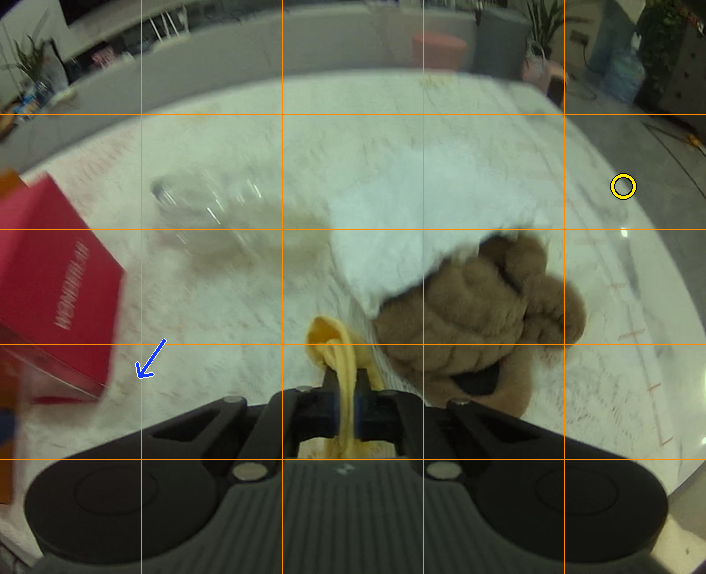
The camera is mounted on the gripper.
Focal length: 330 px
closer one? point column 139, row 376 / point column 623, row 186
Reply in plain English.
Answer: Point column 139, row 376 is closer to the camera.
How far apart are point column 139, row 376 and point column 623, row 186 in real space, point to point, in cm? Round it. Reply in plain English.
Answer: Straight line: 50 centimeters.
